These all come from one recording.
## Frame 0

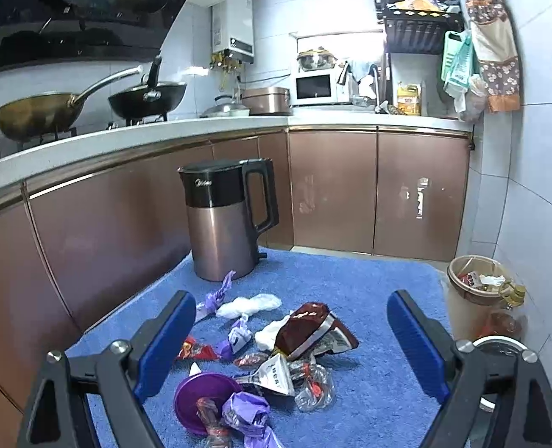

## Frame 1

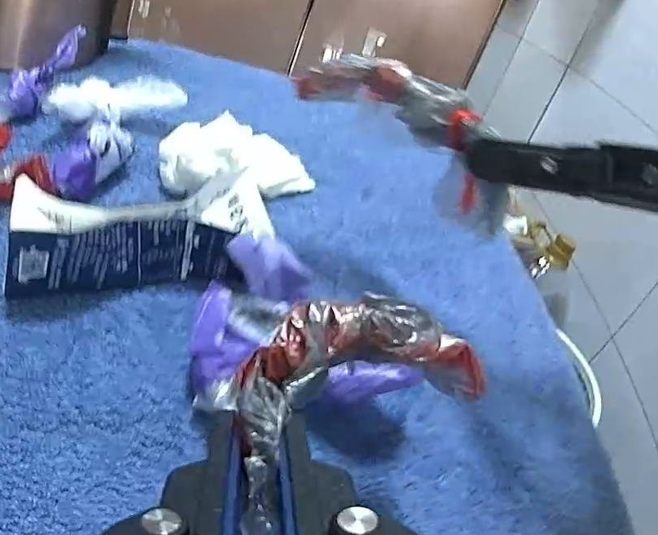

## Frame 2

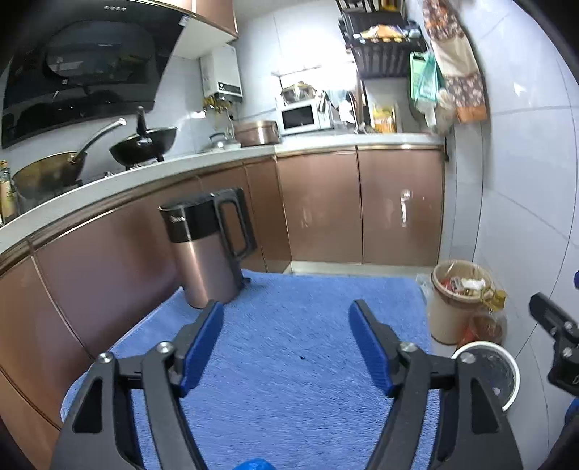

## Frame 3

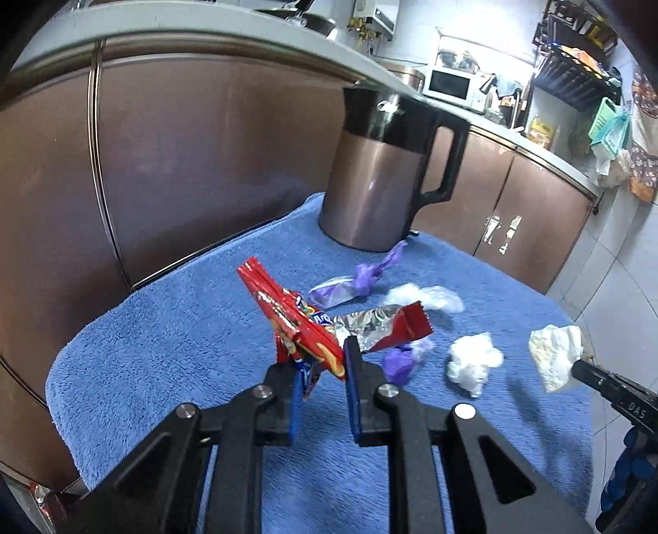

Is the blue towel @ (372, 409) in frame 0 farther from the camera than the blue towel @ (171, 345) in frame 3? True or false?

True

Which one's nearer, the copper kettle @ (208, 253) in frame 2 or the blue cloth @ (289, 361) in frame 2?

blue cloth

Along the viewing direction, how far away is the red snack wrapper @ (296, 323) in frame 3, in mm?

105

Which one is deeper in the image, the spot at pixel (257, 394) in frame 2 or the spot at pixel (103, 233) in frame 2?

spot at pixel (103, 233) in frame 2

